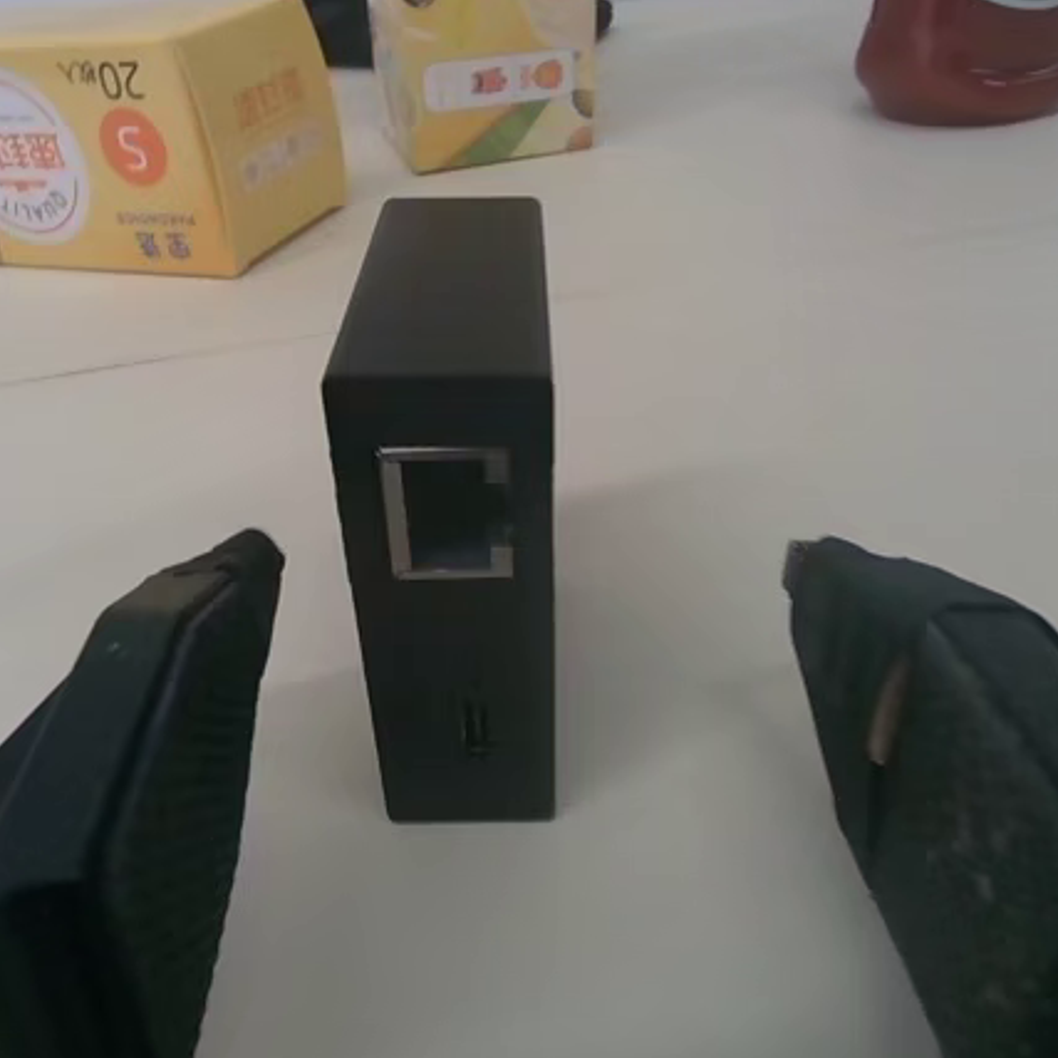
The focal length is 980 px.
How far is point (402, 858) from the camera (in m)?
0.104
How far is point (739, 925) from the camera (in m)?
0.093
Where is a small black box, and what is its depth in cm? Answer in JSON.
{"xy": [439, 499], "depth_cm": 8.8}
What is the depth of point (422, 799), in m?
0.110
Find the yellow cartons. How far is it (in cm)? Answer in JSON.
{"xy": [3, 164], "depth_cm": 27.2}
